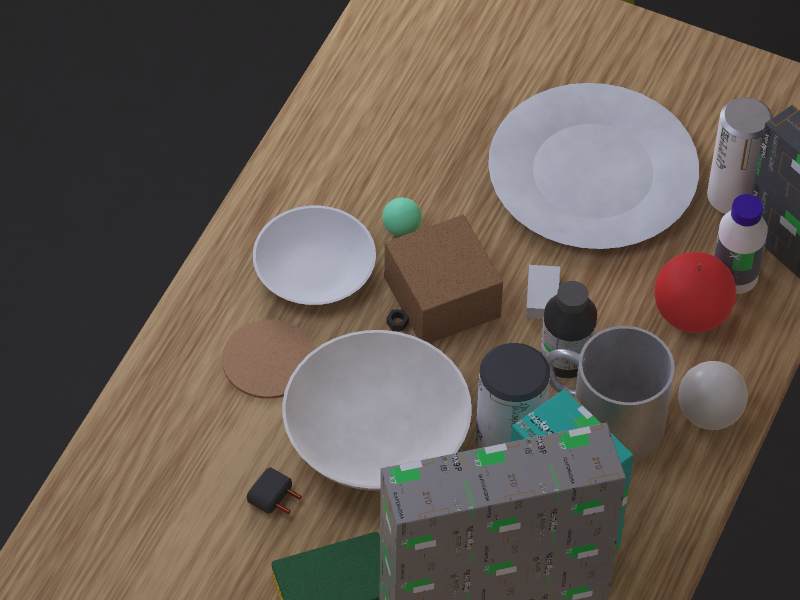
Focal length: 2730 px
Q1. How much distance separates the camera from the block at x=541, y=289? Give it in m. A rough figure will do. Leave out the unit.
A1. 2.7

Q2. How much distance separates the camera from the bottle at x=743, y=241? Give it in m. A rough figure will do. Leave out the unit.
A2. 2.7

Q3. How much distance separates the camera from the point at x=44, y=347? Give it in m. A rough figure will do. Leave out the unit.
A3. 3.8

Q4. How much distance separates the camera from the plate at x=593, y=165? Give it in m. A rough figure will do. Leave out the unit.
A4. 2.8

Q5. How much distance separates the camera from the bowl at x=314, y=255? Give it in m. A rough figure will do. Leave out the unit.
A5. 2.8

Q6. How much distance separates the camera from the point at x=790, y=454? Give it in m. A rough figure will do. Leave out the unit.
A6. 3.7

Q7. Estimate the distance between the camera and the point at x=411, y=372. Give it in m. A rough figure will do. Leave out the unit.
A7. 2.7

